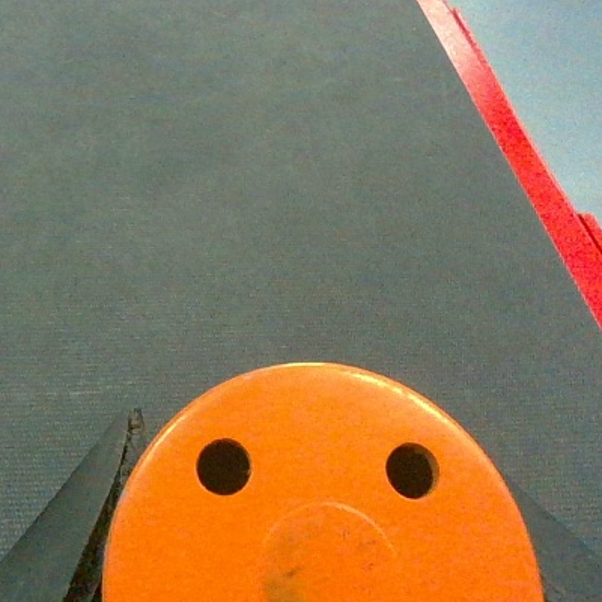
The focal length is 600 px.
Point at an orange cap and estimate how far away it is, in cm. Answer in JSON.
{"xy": [312, 506], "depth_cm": 6.5}
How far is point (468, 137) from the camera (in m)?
0.42
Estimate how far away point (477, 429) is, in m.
0.27
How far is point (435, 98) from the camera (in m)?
0.45
